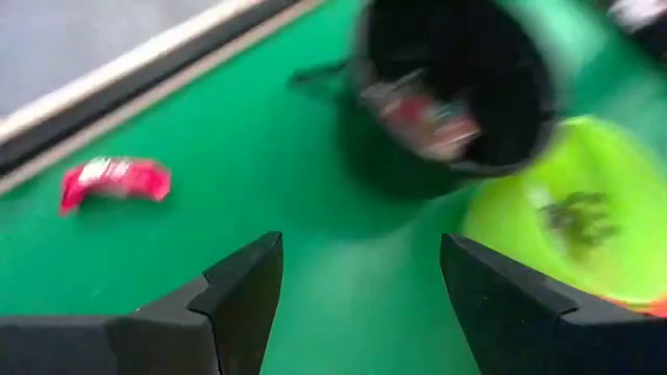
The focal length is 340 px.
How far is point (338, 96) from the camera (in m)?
0.38
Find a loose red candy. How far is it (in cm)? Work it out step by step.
Location: (113, 180)
Opposite edges: (62, 189), (170, 174)
Size in the image = √((170 - 62)² + (189 - 174)²) = 109 px
Physical size ≈ 8.6 cm
Distance = focal length × physical size / size in the image = 340 × 8.6 / 109 = 26.8 cm
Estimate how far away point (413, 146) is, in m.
0.21
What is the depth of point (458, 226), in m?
0.36
